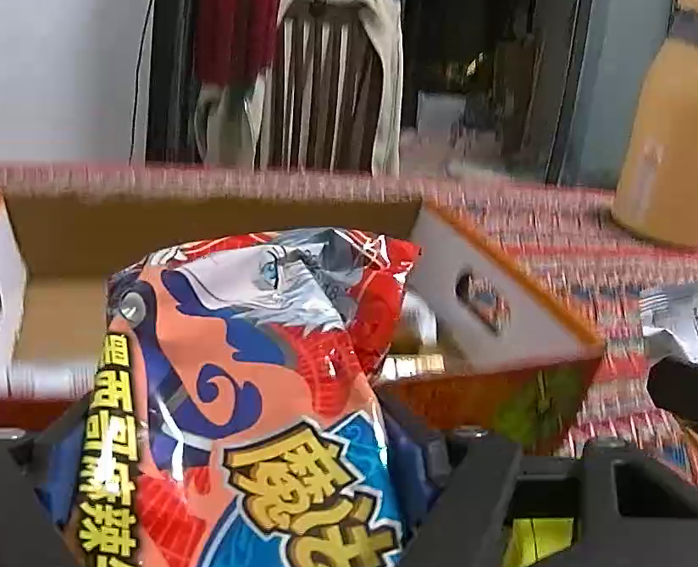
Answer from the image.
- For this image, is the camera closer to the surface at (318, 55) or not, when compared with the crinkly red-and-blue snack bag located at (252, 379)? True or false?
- False
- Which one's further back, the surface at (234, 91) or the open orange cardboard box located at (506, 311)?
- The surface at (234, 91)
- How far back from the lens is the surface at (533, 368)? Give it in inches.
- 12 in
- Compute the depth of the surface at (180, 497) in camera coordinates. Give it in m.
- 0.11 m
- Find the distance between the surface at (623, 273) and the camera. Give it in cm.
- 62 cm
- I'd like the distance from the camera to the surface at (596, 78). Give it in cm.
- 240 cm
